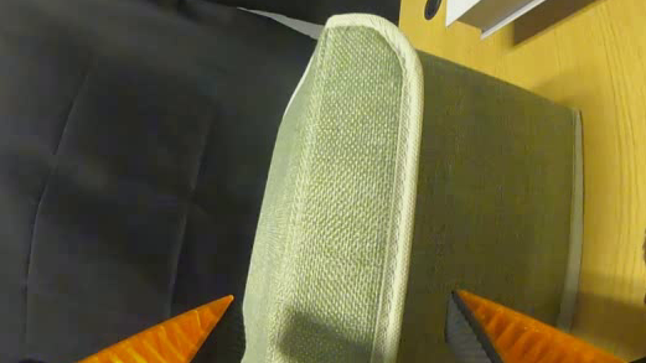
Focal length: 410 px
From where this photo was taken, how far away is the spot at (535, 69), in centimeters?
28.1 cm
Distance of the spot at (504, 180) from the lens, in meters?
0.200 m
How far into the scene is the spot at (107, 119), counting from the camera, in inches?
33.2 in
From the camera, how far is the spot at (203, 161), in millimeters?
876 mm
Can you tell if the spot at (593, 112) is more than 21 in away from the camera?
No
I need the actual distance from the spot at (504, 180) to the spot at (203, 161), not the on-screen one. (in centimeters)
76.7 cm
